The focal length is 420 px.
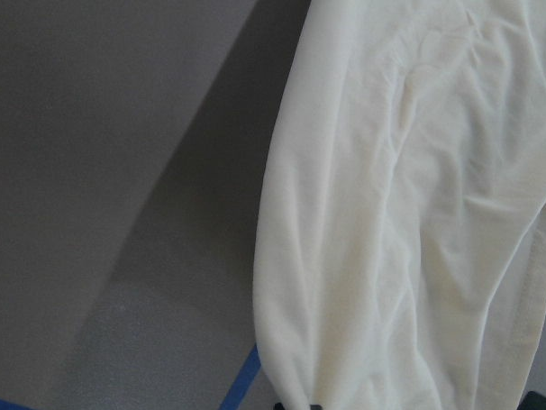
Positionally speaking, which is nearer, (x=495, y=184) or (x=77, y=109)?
(x=77, y=109)

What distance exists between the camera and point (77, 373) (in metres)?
0.191

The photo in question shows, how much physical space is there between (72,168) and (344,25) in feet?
0.479

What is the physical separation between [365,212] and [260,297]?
9.9 centimetres

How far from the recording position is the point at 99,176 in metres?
0.186

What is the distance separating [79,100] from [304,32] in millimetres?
107

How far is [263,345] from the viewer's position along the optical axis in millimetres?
141

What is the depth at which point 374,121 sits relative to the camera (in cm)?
23.2

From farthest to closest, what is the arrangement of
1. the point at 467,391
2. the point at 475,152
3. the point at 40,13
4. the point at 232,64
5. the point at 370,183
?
the point at 467,391 → the point at 475,152 → the point at 370,183 → the point at 232,64 → the point at 40,13

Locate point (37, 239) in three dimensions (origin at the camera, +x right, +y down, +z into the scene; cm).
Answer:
(-10.1, 1.5, 17.8)

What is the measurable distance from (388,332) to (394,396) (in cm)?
4.2

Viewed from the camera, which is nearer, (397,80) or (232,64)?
(232,64)

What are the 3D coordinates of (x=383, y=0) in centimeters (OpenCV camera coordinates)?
(6.0, -11.2, 23.0)

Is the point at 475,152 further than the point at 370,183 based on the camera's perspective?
Yes

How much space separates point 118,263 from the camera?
0.636 ft

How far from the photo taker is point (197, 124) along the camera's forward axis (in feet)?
0.665

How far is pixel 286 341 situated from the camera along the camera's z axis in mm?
144

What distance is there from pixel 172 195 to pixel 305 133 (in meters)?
0.071

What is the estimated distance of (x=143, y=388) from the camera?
0.205m

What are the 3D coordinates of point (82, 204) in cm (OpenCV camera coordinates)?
(-8.4, 0.0, 18.4)

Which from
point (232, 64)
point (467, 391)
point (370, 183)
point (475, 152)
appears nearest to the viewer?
point (232, 64)

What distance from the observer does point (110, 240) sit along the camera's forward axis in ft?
0.627

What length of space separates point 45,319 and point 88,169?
68mm
